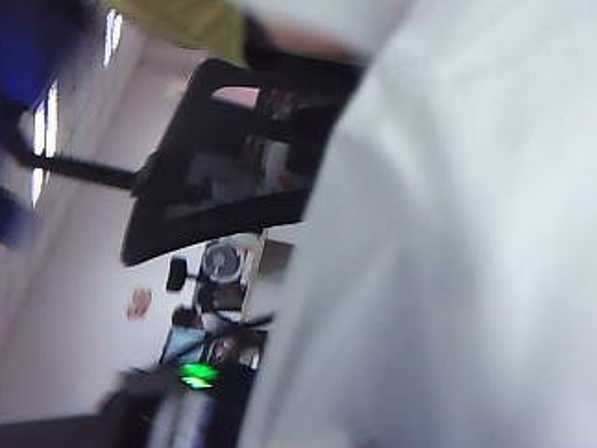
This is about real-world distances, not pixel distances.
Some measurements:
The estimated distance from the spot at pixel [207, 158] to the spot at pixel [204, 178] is 0.04 m.
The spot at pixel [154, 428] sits 0.41 m from the camera.
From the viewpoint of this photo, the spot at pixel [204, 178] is 1.25 m away.
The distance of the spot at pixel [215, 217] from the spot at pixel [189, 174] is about 0.13 m.
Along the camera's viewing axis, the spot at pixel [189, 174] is 1.26 m out.
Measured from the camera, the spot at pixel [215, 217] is 1.16 m away.
